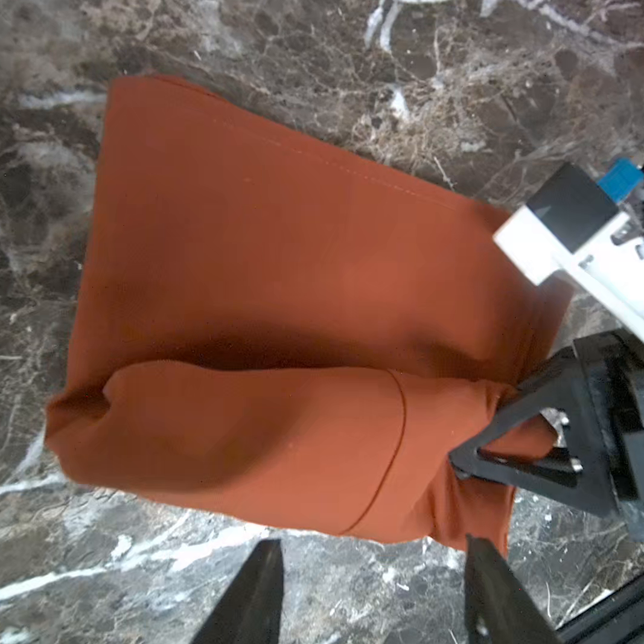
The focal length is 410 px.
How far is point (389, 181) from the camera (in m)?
0.204
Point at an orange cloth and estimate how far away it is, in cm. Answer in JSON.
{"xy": [311, 328], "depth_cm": 20.1}
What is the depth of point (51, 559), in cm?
17.7
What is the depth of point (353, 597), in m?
0.233
